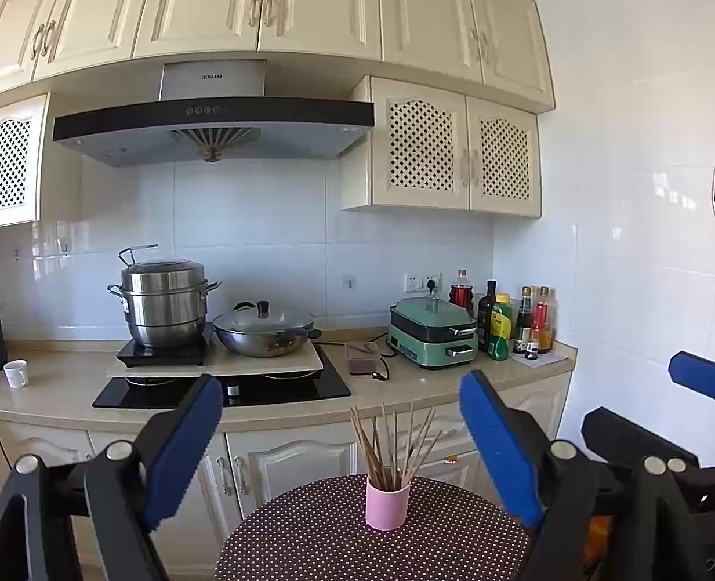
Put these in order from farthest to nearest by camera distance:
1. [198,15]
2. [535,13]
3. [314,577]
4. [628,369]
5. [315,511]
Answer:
1. [535,13]
2. [628,369]
3. [198,15]
4. [315,511]
5. [314,577]

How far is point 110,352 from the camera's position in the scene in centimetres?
116.5

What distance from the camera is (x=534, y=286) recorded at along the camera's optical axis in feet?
4.567

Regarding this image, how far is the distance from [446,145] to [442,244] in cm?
51.2

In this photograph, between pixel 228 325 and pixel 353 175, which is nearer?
pixel 228 325

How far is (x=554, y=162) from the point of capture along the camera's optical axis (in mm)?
1209

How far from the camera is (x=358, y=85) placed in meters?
1.091

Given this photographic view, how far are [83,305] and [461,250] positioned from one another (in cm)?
167.5

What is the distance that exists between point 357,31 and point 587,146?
2.934 feet

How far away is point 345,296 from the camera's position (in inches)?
57.75

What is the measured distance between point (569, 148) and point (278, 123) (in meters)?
1.068

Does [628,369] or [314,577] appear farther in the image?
[628,369]

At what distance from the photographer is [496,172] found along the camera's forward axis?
1.227 m

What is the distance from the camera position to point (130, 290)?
0.880m

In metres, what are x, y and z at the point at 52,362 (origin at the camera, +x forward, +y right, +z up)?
(0.992, -1.181, -0.291)

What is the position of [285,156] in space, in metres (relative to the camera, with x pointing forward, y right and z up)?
(1.252, -0.266, 0.502)

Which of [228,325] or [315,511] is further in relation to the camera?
[228,325]

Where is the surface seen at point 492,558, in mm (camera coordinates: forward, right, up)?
(476, 249, -482)

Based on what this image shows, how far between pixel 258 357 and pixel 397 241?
2.534 feet

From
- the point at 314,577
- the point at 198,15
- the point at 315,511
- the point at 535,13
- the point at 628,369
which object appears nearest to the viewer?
the point at 314,577

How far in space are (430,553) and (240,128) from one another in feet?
3.562

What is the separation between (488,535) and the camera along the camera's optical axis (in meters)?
0.536

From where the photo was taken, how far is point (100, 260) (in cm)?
114.6
